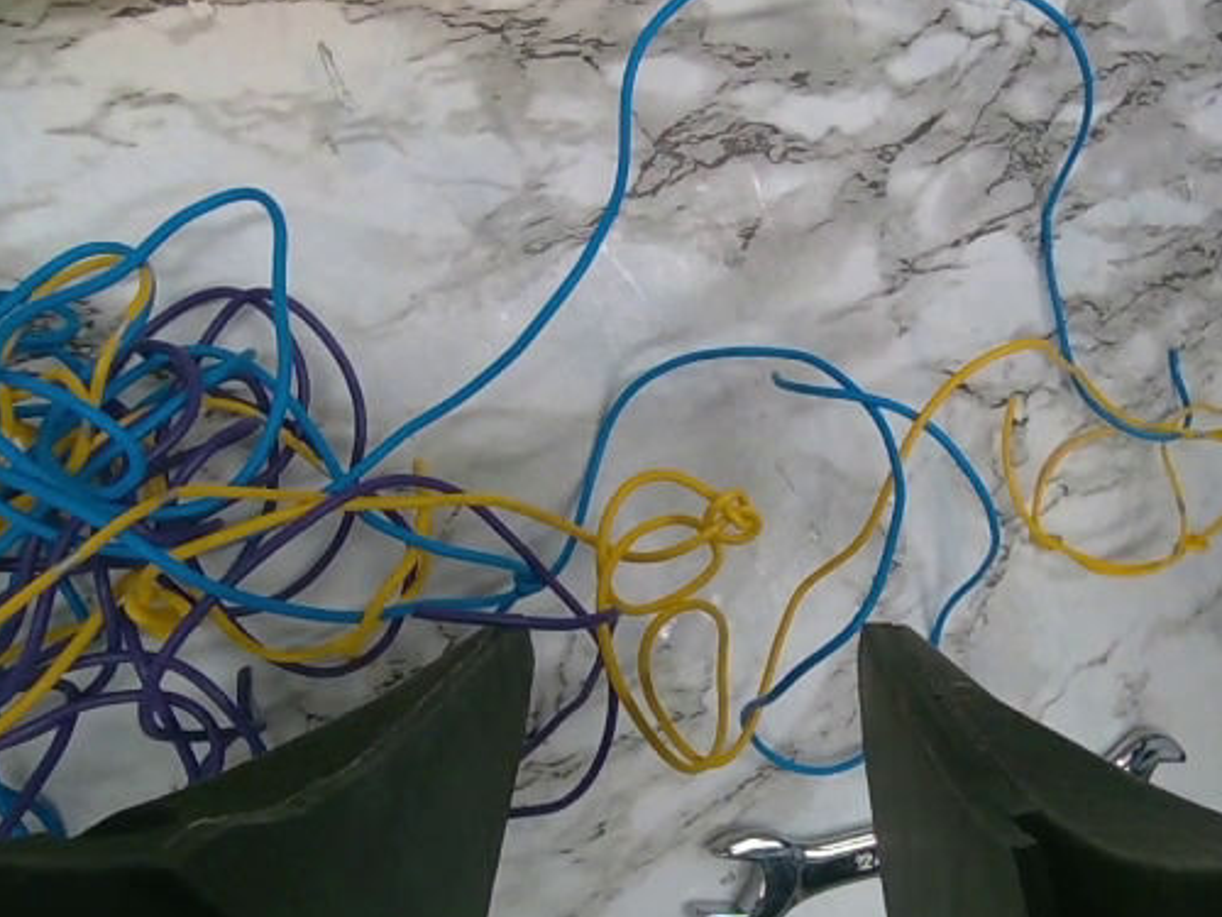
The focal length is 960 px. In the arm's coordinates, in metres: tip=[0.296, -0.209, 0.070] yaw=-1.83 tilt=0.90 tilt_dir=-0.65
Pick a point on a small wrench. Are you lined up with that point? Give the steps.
Small wrench: pixel (788, 871)
Going straight down, the gripper lands at: (601, 605)
Error right in the image ≈ 0.045 m
Error up in the image ≈ -0.065 m
Image right, in the arm's axes = (cos(yaw), sin(yaw)) = (cos(-1.83), sin(-1.83)) = (-0.256, -0.967)
Image up, in the arm's axes = (-sin(yaw), cos(yaw)) = (0.967, -0.256)
Move = error right × image right + error up × image up = 0.045 × (-0.256, -0.967) + (-0.065) × (0.967, -0.256) = (-0.074, -0.027) m
Target = tip + move = (0.296, -0.209) + (-0.074, -0.027) = (0.222, -0.236) m
Length of the move = √((-0.074)² + (-0.027)²) = 0.079 m
Lined up (within 0.02 m)? 0.079 ≥ 0.02, so no
